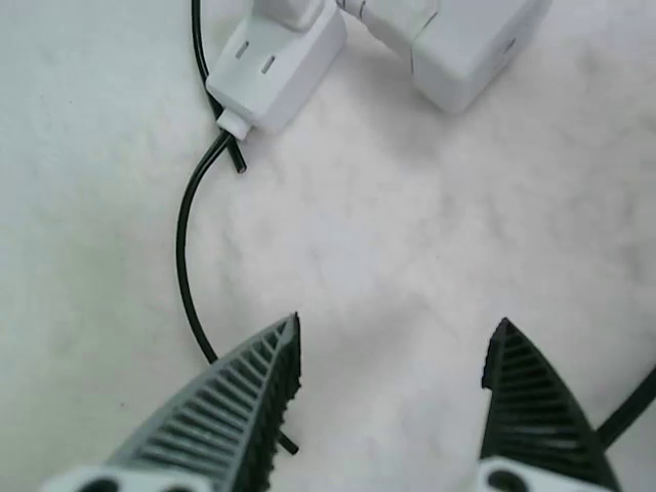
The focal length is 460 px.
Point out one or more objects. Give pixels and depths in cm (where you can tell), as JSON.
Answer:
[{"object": "white block", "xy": [472, 46], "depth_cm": 13.0}, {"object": "black cable", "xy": [181, 257]}]

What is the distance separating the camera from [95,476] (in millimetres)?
74

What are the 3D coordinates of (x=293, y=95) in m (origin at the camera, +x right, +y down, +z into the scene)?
(-0.011, -0.053, 0.160)

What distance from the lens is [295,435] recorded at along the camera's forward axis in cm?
15.7

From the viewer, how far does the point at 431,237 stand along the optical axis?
15.5 centimetres

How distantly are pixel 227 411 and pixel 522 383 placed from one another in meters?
0.062

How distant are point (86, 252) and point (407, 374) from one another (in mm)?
132

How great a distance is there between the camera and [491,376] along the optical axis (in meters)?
0.104

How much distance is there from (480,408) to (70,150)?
184mm

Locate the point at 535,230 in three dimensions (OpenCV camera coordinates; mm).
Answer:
(66, -6, 148)

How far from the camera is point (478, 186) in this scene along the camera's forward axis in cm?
15.3

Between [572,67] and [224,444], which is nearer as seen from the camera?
[224,444]

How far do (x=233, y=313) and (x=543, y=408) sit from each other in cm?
10.8

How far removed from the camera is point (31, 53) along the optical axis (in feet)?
0.662

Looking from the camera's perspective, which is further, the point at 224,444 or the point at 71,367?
the point at 71,367

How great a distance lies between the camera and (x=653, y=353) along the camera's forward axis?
13.7 centimetres

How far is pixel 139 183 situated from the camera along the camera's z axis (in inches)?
7.17

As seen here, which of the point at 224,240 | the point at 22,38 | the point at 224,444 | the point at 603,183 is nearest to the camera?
the point at 224,444
